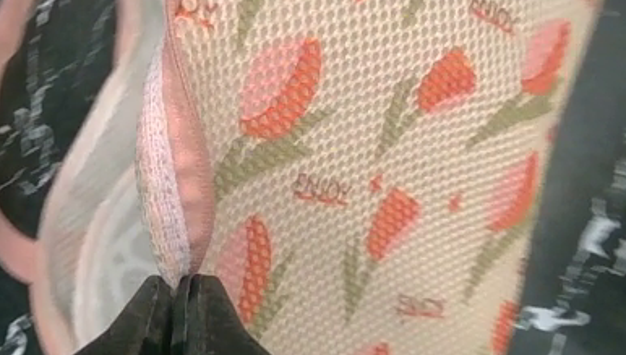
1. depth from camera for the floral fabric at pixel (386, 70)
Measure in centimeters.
17.7 cm
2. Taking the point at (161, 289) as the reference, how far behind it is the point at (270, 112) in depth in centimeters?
3.2 cm
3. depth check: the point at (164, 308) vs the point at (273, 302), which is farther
The point at (273, 302)
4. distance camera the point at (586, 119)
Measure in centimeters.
29.9 cm
